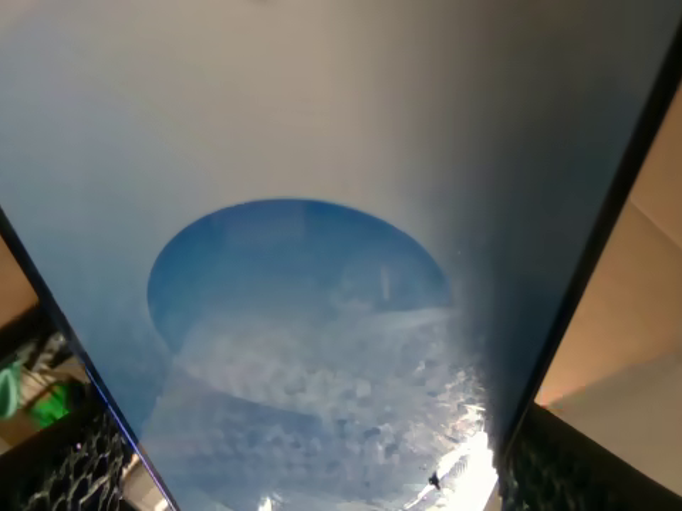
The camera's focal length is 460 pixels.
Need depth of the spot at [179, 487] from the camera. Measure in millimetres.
Maybe 92 mm.

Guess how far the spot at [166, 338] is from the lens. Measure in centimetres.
Close to 7.6 cm.

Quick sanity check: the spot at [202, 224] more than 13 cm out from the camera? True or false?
False

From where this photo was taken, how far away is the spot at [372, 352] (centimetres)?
It's about 7.5 cm away.

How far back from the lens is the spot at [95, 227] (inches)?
Estimated at 2.6 in.

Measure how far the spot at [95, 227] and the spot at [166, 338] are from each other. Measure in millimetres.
My estimate is 22 mm.

